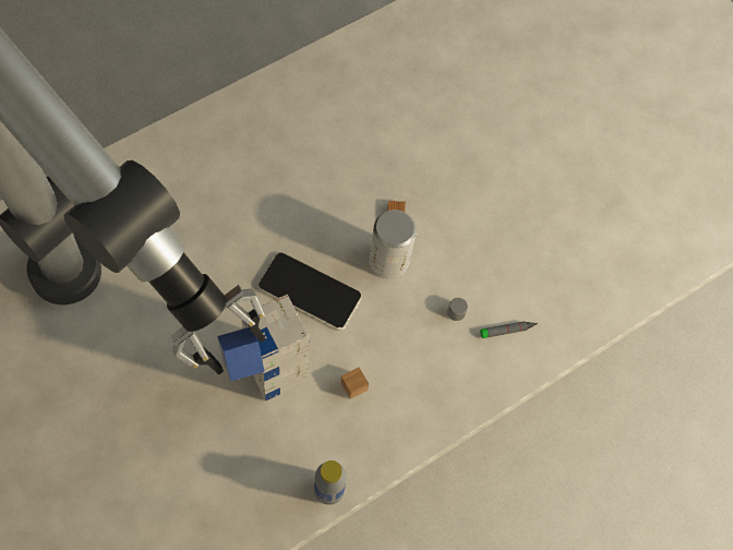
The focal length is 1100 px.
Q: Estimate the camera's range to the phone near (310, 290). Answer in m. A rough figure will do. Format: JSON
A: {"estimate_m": 1.8}
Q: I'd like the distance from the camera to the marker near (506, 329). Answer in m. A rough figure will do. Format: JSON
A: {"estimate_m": 1.7}
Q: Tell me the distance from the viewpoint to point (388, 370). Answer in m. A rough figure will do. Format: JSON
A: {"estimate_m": 1.7}
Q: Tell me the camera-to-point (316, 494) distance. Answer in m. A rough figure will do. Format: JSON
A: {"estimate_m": 1.6}
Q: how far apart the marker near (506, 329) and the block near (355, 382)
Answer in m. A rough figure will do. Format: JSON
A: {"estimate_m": 0.3}
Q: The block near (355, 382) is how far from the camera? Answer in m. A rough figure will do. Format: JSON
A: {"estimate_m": 1.7}
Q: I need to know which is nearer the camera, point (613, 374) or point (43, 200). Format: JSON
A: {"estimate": "point (43, 200)"}
